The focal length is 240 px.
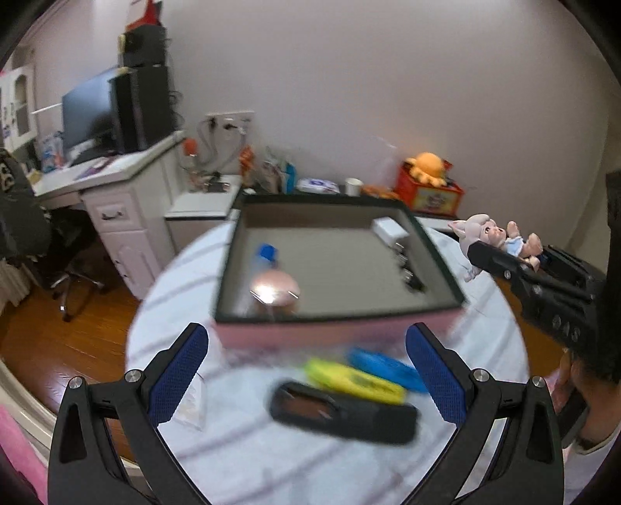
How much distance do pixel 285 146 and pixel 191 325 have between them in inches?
45.68

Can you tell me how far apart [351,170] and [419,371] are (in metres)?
1.221

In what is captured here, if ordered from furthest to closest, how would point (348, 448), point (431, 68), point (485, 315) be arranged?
point (431, 68)
point (485, 315)
point (348, 448)

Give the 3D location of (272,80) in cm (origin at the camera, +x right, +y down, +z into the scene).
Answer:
(-14.7, -80.7, 88.4)

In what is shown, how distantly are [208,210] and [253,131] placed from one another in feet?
1.513

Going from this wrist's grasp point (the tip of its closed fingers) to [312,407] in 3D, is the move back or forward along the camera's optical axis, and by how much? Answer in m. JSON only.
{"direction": "forward", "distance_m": 0.057}

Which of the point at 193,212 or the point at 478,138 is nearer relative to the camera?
the point at 193,212

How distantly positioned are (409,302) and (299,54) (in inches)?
43.56

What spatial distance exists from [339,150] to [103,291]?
159.5 cm

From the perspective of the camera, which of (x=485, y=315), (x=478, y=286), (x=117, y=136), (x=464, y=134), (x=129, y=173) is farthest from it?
(x=464, y=134)

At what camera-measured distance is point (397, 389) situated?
0.660ft

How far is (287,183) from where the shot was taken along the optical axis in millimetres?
1074

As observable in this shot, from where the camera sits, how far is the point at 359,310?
0.283m

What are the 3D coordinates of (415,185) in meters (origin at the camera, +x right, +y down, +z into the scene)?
(0.523, -0.331, 1.008)

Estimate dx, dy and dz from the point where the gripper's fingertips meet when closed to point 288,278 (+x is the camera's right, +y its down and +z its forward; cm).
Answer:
(-1.7, -1.1, 11.8)

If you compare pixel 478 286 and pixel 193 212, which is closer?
pixel 478 286

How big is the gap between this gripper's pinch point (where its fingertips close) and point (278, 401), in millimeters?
116

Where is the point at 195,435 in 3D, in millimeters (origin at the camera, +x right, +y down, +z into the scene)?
(-102, 168, 159)

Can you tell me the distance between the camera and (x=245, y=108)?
97.1cm

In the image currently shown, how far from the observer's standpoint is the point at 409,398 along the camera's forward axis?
0.200 metres

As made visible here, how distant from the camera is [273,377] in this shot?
0.716 feet

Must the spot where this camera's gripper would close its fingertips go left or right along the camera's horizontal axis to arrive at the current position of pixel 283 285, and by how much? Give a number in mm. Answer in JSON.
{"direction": "left", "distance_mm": 22}

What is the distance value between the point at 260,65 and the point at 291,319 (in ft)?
3.707

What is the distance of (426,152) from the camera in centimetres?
99.4

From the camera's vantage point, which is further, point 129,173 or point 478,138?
point 478,138

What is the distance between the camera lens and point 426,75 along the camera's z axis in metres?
0.820

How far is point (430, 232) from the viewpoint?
1.387 ft
